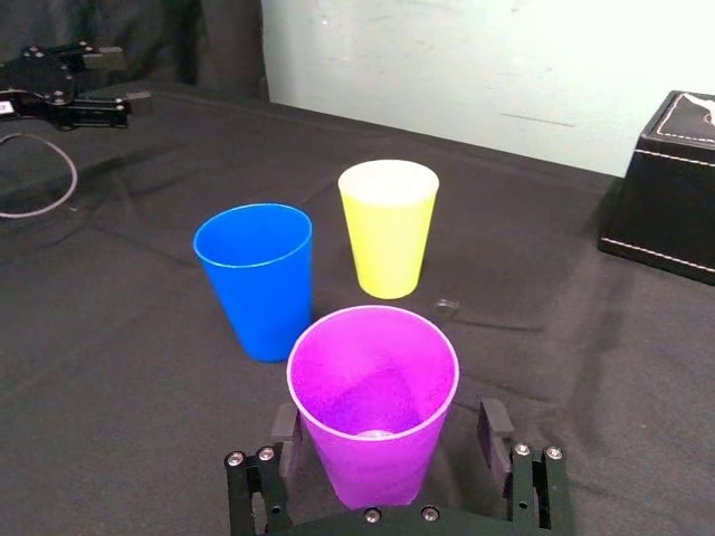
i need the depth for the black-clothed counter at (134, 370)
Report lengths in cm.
27.1
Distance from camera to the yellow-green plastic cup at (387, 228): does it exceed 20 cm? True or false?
true
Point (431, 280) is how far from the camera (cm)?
32.9
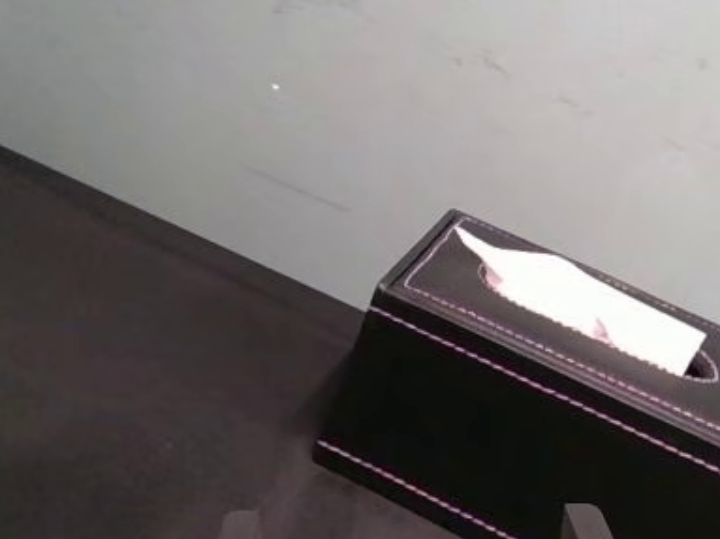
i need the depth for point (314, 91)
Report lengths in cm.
71.0
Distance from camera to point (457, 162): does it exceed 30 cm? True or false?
true
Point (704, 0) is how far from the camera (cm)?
57.6
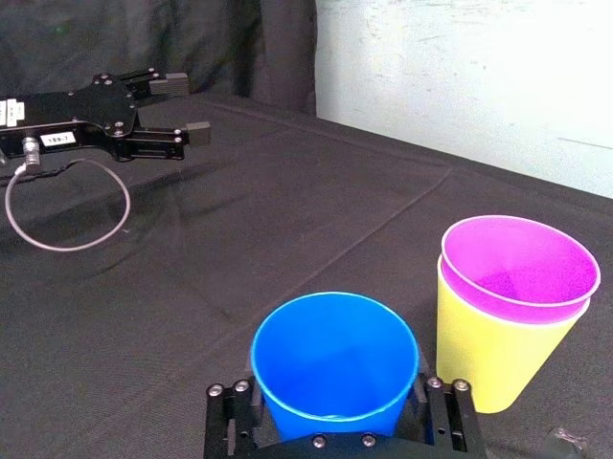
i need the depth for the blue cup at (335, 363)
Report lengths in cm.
18.4
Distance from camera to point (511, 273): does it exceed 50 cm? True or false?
false
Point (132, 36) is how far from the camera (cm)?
66.0
